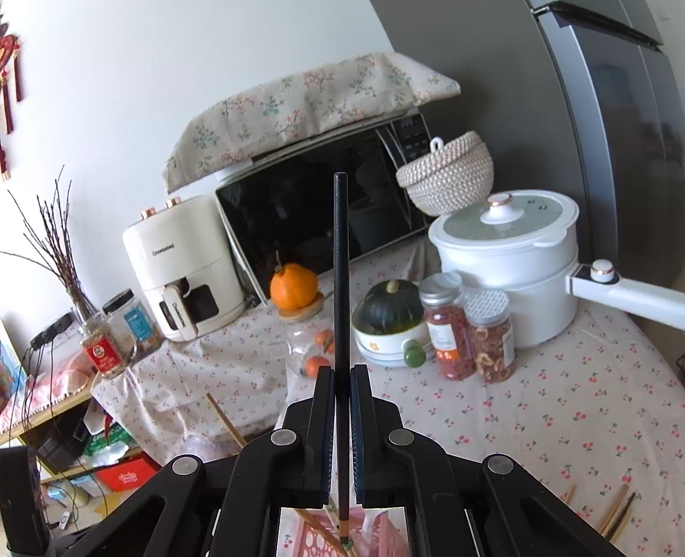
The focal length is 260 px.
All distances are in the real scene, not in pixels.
Euclidean distance the point at (358, 33) to the point at (159, 417) ... 124 cm
estimated 3D distance, the point at (258, 468) to the point at (512, 387) ... 40 cm
measured depth of the point at (591, 194) ... 46 cm
the point at (512, 387) observed depth ... 37 cm
